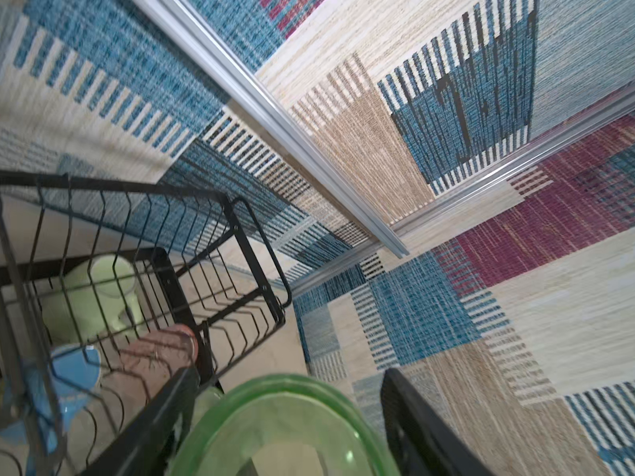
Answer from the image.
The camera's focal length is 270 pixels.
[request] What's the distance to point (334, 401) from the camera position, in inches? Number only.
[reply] 3.5
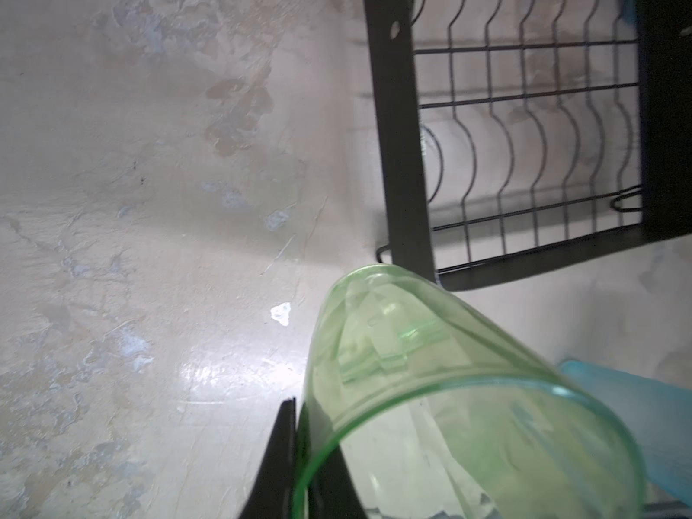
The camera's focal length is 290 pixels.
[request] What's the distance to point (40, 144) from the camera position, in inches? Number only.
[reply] 6.3
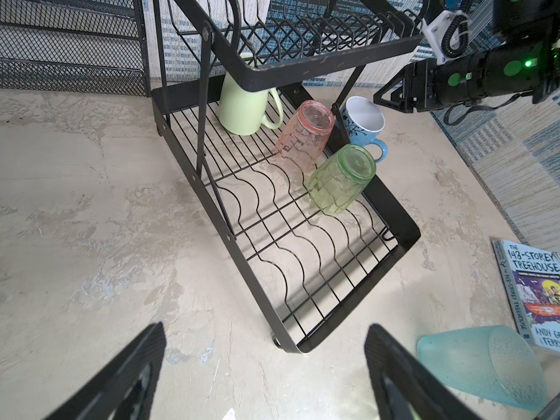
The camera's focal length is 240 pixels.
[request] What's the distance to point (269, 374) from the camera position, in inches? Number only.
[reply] 12.1
